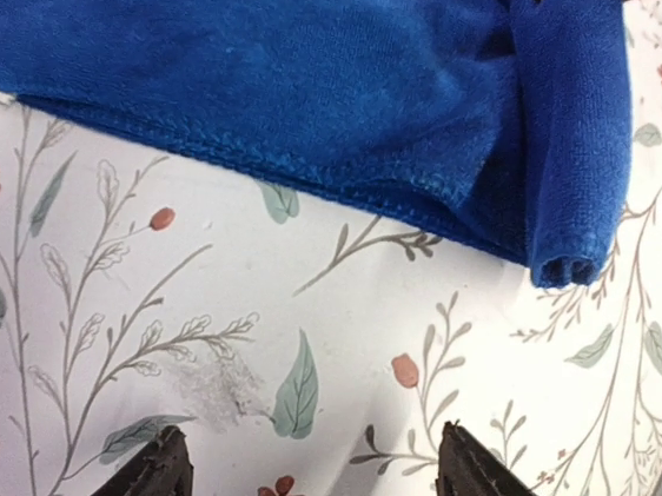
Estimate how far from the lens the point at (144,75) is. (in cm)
10.8
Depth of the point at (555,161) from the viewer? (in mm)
90
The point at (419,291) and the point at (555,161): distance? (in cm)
5.4
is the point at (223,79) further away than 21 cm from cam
Nope
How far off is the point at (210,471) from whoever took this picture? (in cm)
10.2
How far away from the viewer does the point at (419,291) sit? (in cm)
11.9
